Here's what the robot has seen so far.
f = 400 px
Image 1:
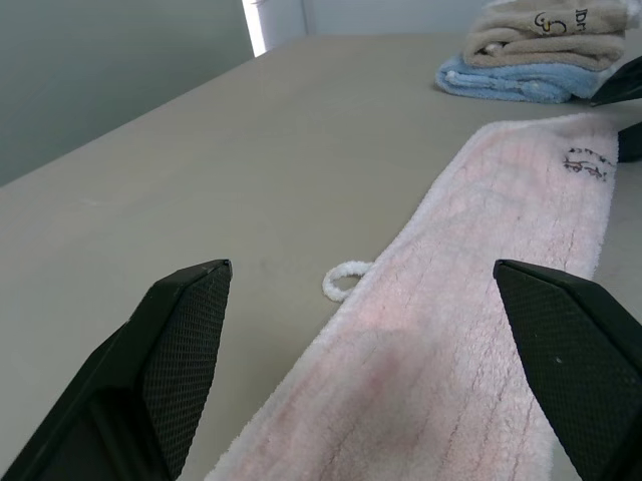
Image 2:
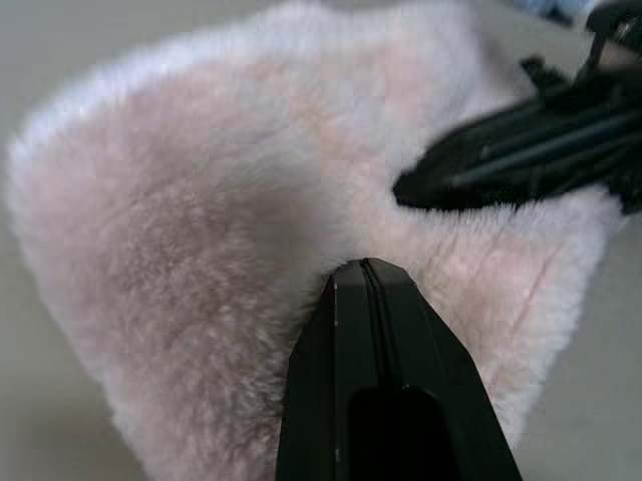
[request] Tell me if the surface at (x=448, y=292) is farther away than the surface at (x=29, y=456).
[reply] yep
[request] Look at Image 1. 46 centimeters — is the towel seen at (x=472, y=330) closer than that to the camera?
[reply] yep
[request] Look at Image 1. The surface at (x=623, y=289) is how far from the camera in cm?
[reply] 20.7
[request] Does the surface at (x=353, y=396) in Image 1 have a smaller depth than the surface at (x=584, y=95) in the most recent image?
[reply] nope
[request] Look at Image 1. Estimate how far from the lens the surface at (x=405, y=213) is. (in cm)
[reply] 27.5
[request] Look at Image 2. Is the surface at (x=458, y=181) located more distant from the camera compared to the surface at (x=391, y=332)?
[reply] yep
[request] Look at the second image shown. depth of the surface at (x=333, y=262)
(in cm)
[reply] 9.4
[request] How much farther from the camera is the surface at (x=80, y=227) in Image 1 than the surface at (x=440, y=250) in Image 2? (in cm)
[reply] 20.5
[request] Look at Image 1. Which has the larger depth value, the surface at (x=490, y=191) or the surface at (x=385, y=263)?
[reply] surface at (x=490, y=191)
